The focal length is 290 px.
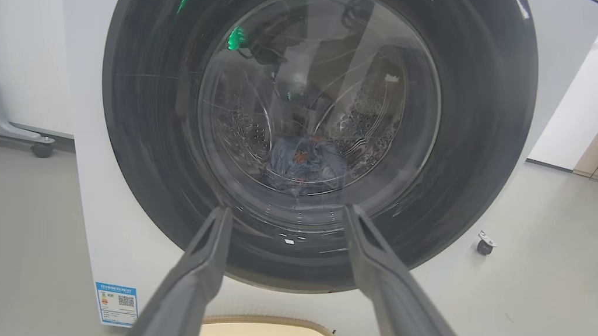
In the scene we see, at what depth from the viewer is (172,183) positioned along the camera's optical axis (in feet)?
1.03

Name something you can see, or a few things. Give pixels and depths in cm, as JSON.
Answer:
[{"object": "door", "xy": [152, 105], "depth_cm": 27.2}]

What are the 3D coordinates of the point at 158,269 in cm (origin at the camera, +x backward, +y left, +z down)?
(-38.4, 19.5, 14.2)

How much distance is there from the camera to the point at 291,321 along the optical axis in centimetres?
44.3

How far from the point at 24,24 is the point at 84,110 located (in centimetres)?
64.3

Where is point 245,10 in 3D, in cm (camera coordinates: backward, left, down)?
(-25.1, 4.9, -14.5)

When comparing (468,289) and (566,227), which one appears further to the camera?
(566,227)

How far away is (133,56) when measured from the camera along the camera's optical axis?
0.24 metres

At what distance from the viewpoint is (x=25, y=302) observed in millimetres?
437

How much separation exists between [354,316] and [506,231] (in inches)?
34.80

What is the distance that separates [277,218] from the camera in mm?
379

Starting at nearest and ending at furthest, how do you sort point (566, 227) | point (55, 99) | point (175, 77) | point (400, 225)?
point (175, 77)
point (400, 225)
point (55, 99)
point (566, 227)

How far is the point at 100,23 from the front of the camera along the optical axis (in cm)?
23.5

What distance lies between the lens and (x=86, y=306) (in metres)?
0.47

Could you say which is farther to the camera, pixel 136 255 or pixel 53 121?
pixel 53 121

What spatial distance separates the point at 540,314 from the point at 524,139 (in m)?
0.70

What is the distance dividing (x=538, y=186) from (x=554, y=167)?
0.49 meters

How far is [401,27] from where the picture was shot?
0.936 feet
